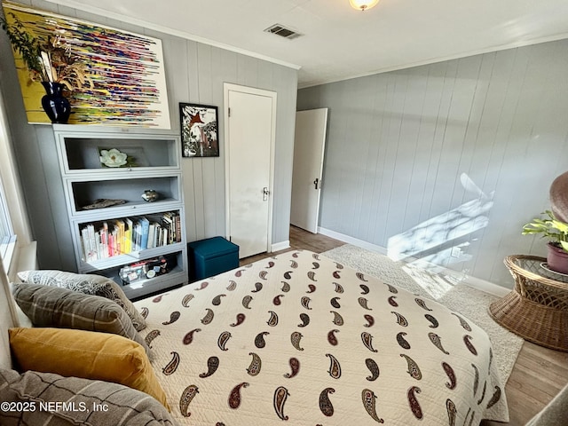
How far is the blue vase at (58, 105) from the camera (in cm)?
185.2
